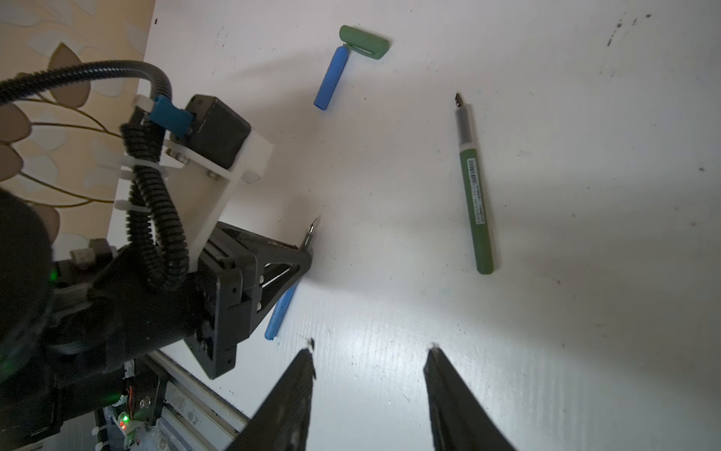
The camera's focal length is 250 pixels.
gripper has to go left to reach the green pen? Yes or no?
no
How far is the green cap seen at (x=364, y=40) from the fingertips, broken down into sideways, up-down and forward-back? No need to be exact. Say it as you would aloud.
left zero inches / up five inches / forward nine inches
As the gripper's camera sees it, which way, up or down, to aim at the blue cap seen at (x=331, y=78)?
up
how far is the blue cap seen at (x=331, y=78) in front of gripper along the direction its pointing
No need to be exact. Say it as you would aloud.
nine inches
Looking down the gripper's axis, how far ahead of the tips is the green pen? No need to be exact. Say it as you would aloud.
four inches
